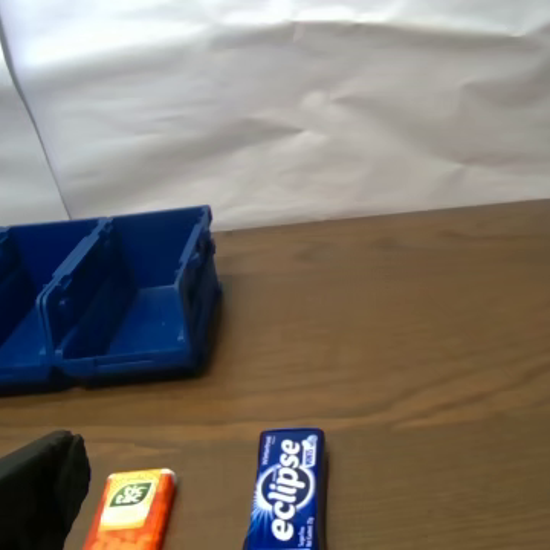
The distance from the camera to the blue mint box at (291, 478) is 27 cm.
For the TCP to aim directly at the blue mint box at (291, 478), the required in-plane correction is 2 cm to the left and 15 cm down.
